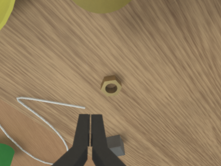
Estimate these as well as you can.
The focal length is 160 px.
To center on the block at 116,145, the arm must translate right.
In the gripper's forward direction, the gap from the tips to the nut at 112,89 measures 10.6 centimetres.
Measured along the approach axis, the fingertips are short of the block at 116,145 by 9.3 centimetres.
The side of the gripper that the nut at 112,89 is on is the right.
